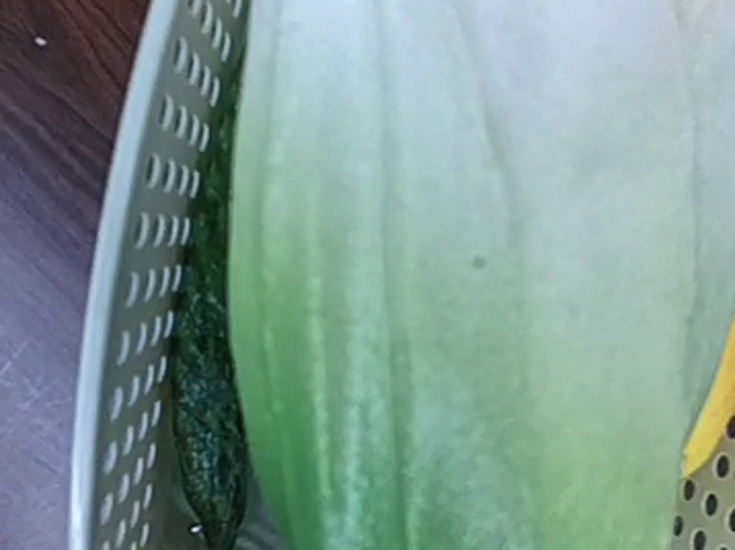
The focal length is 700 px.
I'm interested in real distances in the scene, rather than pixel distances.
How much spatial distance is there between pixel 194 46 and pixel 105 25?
0.254 ft

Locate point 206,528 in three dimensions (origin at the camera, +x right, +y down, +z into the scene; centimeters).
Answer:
(-5.8, 8.8, 23.0)

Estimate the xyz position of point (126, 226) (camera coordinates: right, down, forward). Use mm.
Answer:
(-56, -11, 155)

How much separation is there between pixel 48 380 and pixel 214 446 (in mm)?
71

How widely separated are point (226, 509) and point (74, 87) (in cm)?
15.6

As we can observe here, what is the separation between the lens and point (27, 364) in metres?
0.234

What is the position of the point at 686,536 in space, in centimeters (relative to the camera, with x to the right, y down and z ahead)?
(11.6, 9.8, 22.6)

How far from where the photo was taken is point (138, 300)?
17.5cm

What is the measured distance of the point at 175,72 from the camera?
16.5 centimetres

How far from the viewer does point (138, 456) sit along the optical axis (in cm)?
20.0

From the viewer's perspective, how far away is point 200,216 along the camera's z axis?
21.0 centimetres

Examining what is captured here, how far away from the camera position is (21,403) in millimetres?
235

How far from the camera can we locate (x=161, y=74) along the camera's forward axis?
154mm

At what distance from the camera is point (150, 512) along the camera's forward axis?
0.222 meters

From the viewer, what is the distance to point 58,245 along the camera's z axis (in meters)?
0.232
